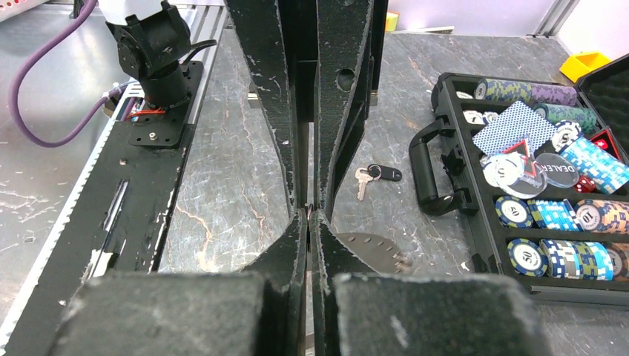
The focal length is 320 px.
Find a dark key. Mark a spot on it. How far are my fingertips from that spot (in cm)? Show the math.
Where the fingertips would meet: at (309, 215), depth ~ 15.0 cm
Dark key: at (380, 172), depth ~ 43.7 cm
Forward = object depth - fingertip depth = 43.7 - 15.0 = 28.7 cm
Right of the fingertips ~ 9.4 cm
Down from the fingertips ~ -2.6 cm
Distance = sqrt(forward**2 + right**2 + down**2) = sqrt(28.7**2 + 9.4**2 + (-2.6)**2) = 30.3 cm
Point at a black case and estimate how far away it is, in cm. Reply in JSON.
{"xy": [601, 87], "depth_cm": 48.0}
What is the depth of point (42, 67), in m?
0.552
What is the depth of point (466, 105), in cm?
45.6
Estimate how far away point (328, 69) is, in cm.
13.4
